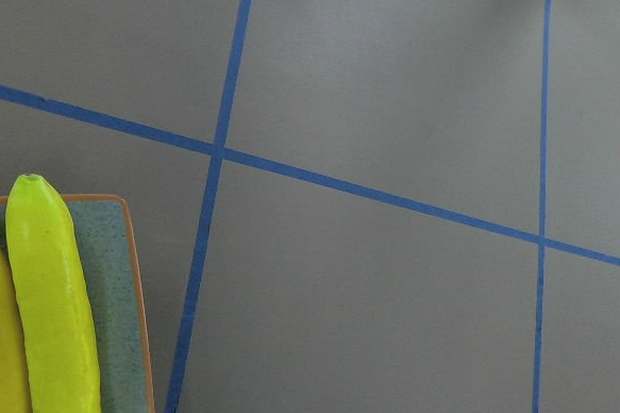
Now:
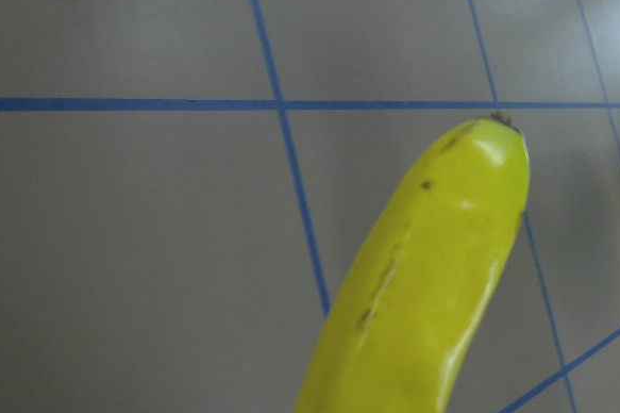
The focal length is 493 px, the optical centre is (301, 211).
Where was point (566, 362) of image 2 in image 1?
out of view
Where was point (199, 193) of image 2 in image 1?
[470, 295]
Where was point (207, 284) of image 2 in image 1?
[459, 370]
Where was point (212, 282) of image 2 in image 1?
[462, 370]
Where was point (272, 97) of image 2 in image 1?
[536, 233]
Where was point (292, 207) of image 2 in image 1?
[531, 328]
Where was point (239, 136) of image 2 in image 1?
[507, 258]
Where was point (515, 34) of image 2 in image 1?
out of view
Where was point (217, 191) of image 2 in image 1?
[482, 297]
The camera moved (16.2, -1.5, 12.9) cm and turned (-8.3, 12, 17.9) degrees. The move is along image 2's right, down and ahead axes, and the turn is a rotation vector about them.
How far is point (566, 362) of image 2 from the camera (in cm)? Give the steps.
In image 1: out of view, so can't triangulate
Depth ≈ 71.4 cm
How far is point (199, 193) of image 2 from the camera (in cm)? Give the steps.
In image 1: (470, 295)
Lens distortion: small
Corrected for the turn = (470, 295) rotated by (8.3, -12, -17.9) degrees = (367, 184)
Parallax in x = 367 − 199 = 168 px
Pixels from centre = 367 − 301 = 66 px
Depth = (focal length × move right − pixels from centre × move ahead) ÷ parallax = (493 × 16.2 − 66 × 12.9) ÷ 168 = (7986.6 − 851.4) ÷ 168 = 7135.2 ÷ 168 = 42.5 cm
